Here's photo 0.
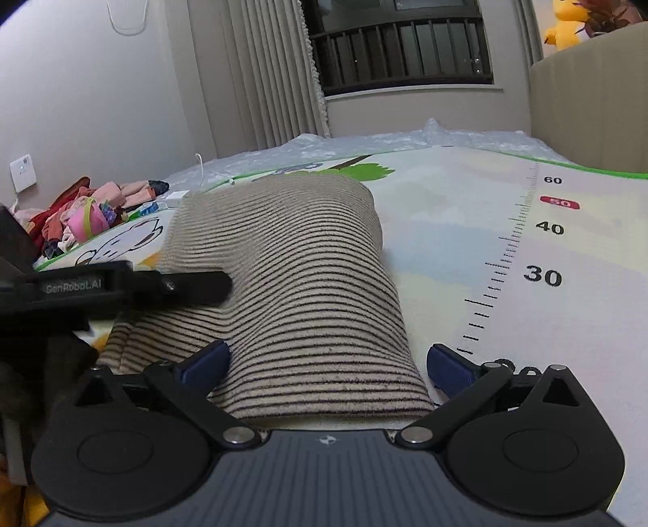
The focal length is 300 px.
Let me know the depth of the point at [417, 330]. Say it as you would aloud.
one hundred sixty-seven millimetres
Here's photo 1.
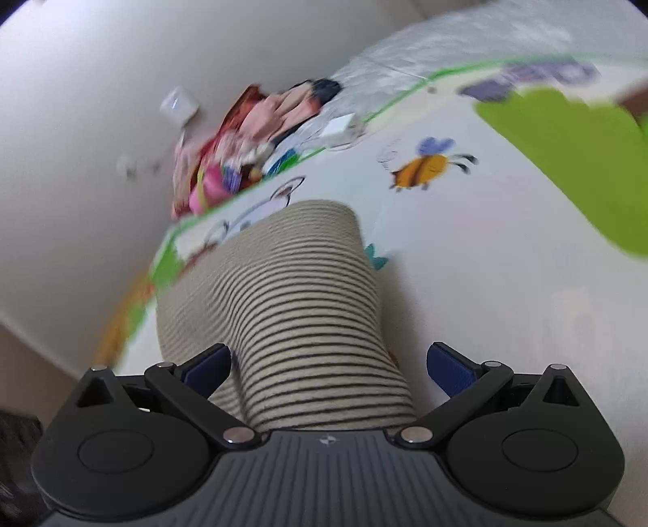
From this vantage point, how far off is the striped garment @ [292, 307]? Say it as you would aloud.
one hundred nineteen millimetres
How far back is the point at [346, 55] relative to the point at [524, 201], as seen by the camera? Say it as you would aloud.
one thousand twenty-eight millimetres
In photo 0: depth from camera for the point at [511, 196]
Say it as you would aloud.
three hundred fifteen millimetres
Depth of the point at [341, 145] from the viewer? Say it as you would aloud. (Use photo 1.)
four hundred five millimetres
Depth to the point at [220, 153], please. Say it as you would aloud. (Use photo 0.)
one thousand nine hundred fifty millimetres
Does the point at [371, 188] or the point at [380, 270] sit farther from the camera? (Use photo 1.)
the point at [371, 188]
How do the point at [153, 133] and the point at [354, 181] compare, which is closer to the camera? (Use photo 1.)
the point at [354, 181]
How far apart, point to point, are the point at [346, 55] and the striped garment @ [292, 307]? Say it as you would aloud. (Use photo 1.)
one thousand five hundred twenty millimetres
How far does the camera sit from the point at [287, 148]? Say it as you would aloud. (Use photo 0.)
one thousand one hundred seventy-seven millimetres
